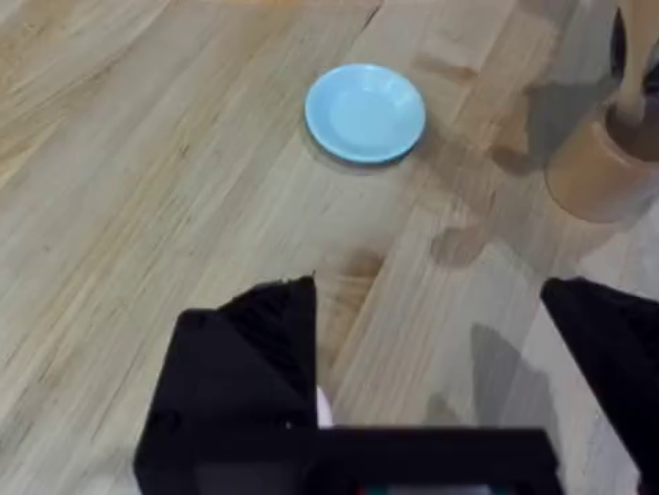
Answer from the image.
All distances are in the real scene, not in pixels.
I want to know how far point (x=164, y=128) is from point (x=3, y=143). Close to 101 mm.
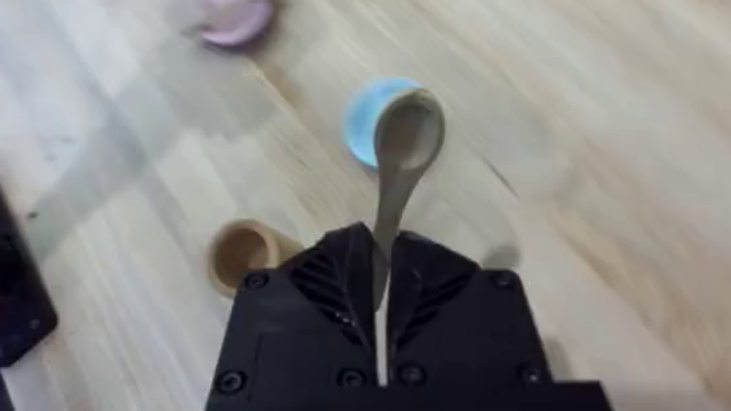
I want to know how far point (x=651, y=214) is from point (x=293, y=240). Close to 270 mm.
